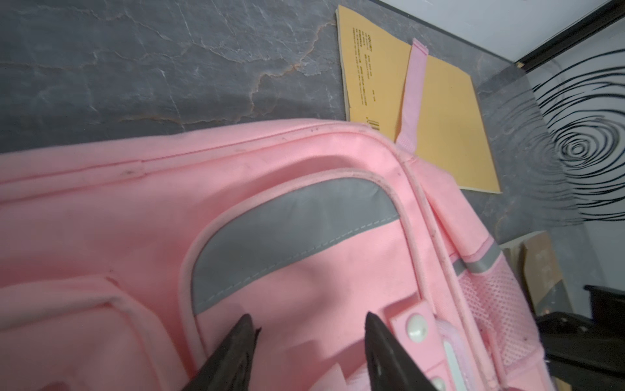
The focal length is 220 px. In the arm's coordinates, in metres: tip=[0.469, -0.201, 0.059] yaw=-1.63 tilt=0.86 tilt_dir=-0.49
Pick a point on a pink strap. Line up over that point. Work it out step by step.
Pink strap: pixel (412, 91)
Going straight down, the gripper lands at: (298, 320)
Gap right in the picture ≈ 0.159 m
Gap up in the picture ≈ 0.210 m
Picture right, in the arm's axes = (cos(yaw), sin(yaw)) = (cos(-1.63), sin(-1.63)) = (-0.059, -0.998)
Picture up, in the arm's axes = (-sin(yaw), cos(yaw)) = (0.998, -0.059)
Move = gap right × picture right + gap up × picture up = 0.159 × (-0.059, -0.998) + 0.210 × (0.998, -0.059) = (0.200, -0.171) m
Target = tip + move = (0.469, -0.201) + (0.200, -0.171) = (0.669, -0.372) m
Distance to move = √(0.200² + (-0.171)²) = 0.263 m
Lined up to begin with (within 0.02 m)? 0.263 ≥ 0.02, so no
